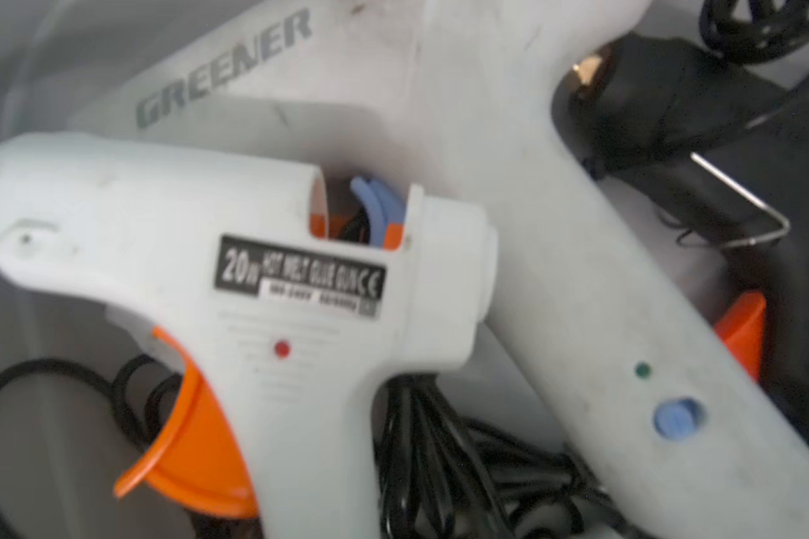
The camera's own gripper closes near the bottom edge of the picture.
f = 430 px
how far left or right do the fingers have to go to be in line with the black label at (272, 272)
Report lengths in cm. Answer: I'd say 1.7 cm left.
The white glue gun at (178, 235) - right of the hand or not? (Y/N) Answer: N
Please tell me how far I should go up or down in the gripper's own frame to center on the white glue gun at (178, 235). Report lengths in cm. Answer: It's 6.4 cm up in the gripper's frame.
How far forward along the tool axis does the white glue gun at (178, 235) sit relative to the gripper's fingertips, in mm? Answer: 5 mm ahead.
